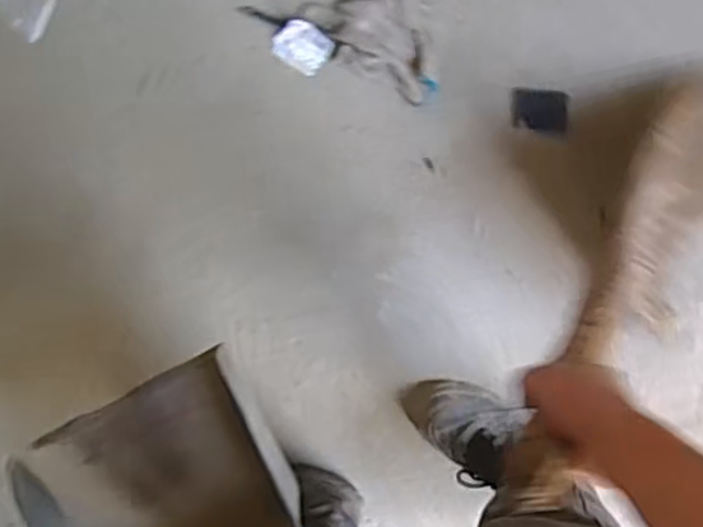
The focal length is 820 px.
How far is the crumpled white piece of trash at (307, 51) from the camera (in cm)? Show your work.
Edges: (281, 28), (324, 65)
Real span ~ 7.5 cm
Apparent span = sqrt((324 - 281)**2 + (65 - 28)**2) = 57 px
Depth = focal length * real span / apparent span = 820 * 7.5 / 57 = 107.9 cm
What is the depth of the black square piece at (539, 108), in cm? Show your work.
Edges: (511, 111), (568, 111)
Real span ~ 7.8 cm
Apparent span = 568 - 511 = 57 px
Depth = focal length * real span / apparent span = 820 * 7.8 / 57 = 112.2 cm
